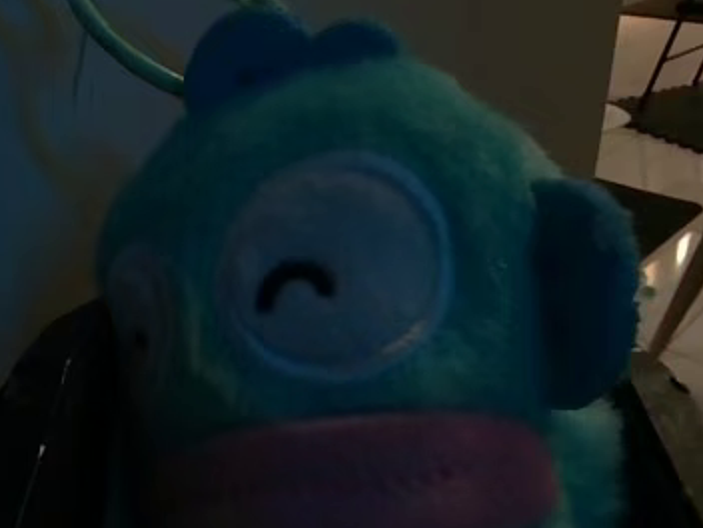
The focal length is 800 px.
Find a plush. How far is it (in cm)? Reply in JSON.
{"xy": [354, 407], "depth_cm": 7.2}
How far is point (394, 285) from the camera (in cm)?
7.5
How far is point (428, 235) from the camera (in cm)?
7.7
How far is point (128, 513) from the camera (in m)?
0.081
